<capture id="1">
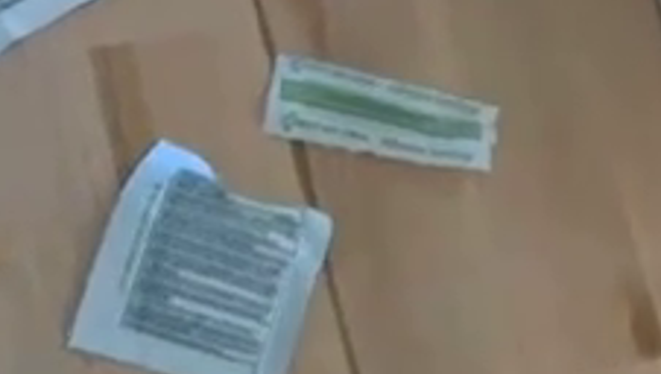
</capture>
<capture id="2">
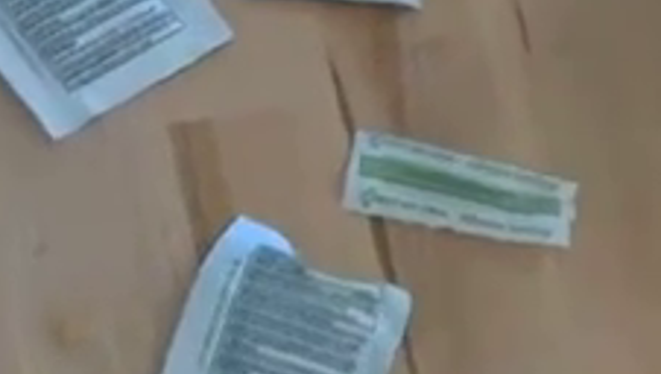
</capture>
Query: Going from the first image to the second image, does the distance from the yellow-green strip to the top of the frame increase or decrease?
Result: increase
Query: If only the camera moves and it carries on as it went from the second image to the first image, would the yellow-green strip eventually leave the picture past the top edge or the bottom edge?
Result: the top edge
